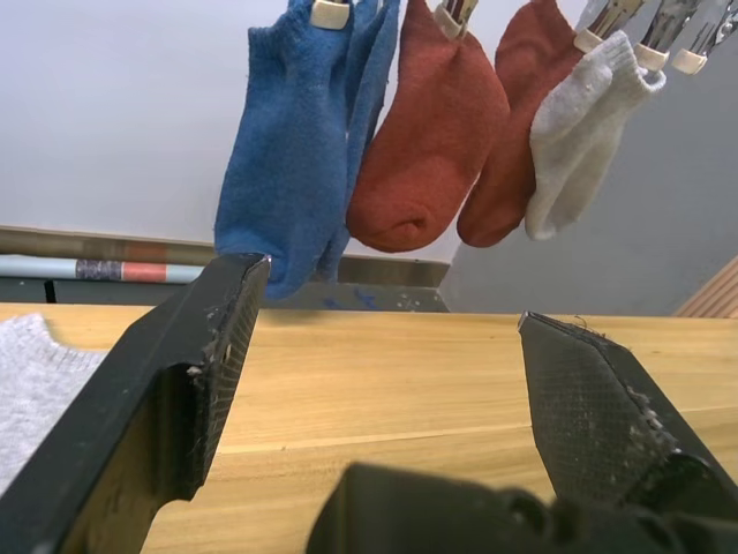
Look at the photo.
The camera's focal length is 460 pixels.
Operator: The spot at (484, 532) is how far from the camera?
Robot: 4.8 cm, roughly.
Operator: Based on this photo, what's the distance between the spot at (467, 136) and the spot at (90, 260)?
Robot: Best guess: 107.9 cm.
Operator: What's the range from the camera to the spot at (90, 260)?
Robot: 107.6 cm from the camera.
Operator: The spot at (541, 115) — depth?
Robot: 31.2 cm.
